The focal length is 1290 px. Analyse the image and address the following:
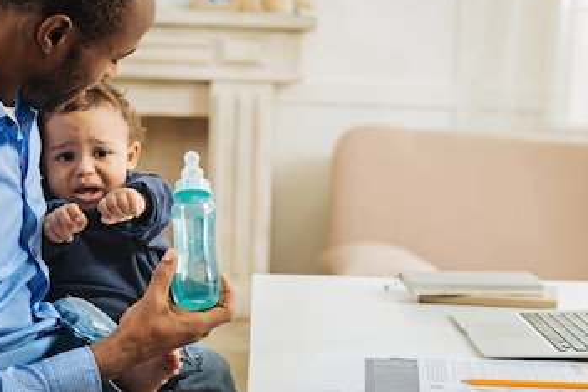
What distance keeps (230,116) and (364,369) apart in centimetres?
227

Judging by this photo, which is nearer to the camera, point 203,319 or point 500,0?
point 203,319

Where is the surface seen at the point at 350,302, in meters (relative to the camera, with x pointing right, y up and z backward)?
(0.09, -0.18, -2.13)

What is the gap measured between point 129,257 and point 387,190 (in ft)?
5.96

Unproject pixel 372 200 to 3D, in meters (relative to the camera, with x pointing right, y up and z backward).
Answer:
(0.23, -0.01, -3.75)

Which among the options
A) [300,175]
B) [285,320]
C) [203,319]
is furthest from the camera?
[300,175]

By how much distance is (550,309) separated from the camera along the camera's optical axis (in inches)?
85.4

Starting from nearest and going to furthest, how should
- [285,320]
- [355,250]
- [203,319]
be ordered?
[203,319]
[285,320]
[355,250]

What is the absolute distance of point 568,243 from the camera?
12.2ft

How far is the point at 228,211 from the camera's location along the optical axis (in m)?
3.93

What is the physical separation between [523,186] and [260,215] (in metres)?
0.80

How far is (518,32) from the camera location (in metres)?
4.03

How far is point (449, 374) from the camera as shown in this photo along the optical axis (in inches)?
65.6

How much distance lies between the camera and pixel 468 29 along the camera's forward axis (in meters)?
4.05

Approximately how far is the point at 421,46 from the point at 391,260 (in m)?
0.99

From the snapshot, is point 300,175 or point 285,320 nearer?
point 285,320

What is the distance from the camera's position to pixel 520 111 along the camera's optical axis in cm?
406

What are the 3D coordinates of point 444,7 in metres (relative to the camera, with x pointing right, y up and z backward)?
(0.47, 0.59, -4.07)

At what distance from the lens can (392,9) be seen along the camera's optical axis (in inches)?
160

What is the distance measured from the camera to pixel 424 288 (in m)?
2.16

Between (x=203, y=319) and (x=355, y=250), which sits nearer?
(x=203, y=319)

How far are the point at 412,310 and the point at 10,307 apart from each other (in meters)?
0.73

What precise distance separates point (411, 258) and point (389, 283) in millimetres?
1153
